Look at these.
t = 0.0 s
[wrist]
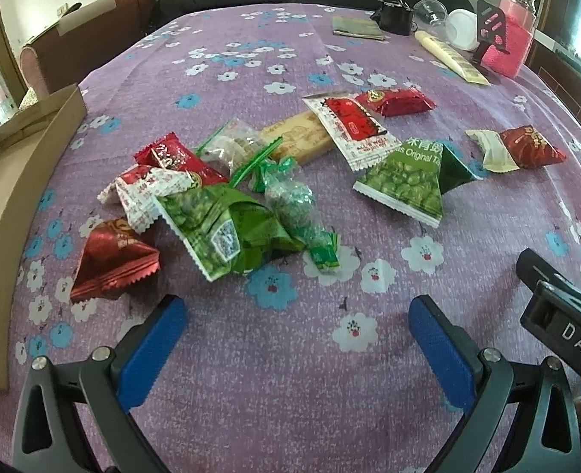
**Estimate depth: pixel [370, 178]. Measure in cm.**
13.6 cm

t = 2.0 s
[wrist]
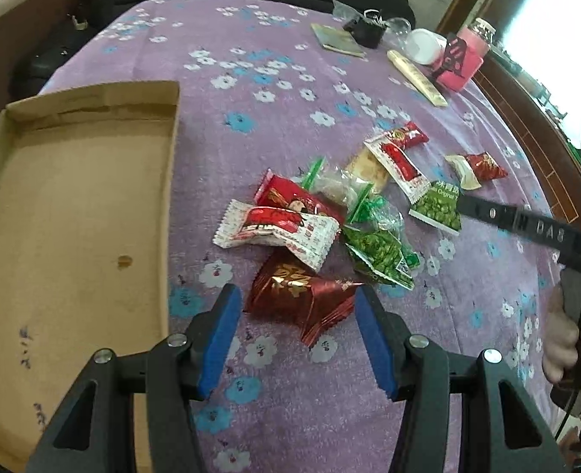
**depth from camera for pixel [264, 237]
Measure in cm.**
15.9 cm

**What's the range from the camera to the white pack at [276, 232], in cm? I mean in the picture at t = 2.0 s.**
15.1 cm

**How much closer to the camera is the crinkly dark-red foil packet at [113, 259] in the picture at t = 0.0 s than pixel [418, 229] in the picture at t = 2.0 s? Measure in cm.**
12.6 cm

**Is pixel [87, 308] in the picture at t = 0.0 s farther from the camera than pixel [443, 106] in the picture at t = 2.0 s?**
no

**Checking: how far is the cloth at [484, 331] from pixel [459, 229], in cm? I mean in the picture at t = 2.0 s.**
10.2 cm

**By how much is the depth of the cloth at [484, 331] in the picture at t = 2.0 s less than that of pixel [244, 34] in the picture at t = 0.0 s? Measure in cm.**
11.8 cm

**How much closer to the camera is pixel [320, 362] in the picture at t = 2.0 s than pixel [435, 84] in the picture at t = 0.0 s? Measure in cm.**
6.8 cm

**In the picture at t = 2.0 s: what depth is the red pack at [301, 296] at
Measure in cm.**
13.8 cm

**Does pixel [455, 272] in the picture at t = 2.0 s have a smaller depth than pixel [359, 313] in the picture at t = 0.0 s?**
no

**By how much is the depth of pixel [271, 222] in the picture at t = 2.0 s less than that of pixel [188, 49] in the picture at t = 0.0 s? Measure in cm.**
12.7 cm

